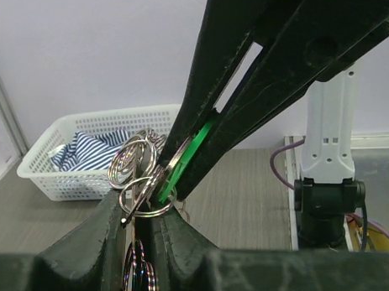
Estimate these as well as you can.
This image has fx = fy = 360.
1. In terms of distance from the camera, by what margin does the spot at pixel x=200, y=190 exceed the spot at pixel x=240, y=108, in cm? Roughly is fine.
64
2. What depth would a depth sensor at the camera report for the spot at pixel x=387, y=154, in cm? Roughly is fine.
79
3. how far apart the spot at pixel x=387, y=154 and the spot at pixel x=240, y=108
Give it in cm. Roughly is fine.
77
4. Depth to the spot at pixel x=60, y=234, please. Give it in cm. Roughly is fine.
69
5. Distance of the spot at pixel x=35, y=231 from the lens, in cm? Roughly is fine.
71
6. What's the camera's distance to the spot at pixel x=367, y=79, in cm? Roughly is fine.
79
7. Q: distance between the spot at pixel x=35, y=231 and the spot at pixel x=60, y=234, in cm? Roughly is fine.
6
